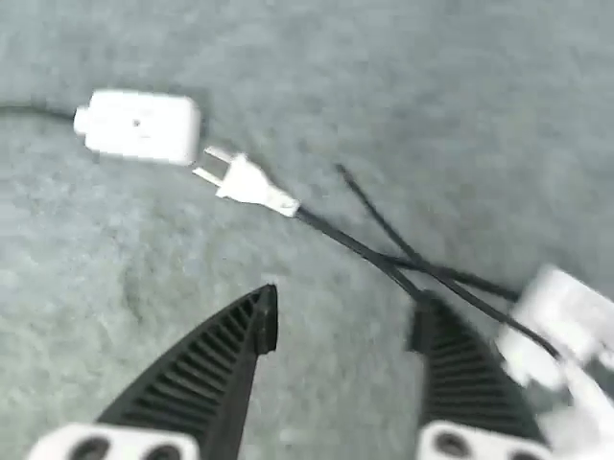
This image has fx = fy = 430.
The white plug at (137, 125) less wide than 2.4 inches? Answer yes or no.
yes

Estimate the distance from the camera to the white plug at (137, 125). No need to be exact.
8 inches

